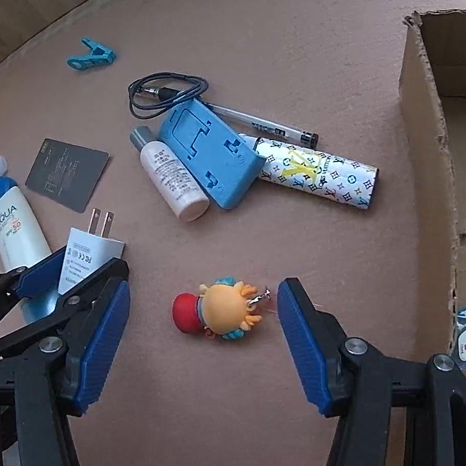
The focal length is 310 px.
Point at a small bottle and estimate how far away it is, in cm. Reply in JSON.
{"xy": [165, 169], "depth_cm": 18.0}
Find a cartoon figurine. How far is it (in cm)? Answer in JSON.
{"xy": [221, 310], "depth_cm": 14.8}
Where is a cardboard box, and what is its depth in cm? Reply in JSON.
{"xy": [450, 55], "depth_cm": 10.4}
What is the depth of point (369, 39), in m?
0.163
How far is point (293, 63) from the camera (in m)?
0.182
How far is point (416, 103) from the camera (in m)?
0.109
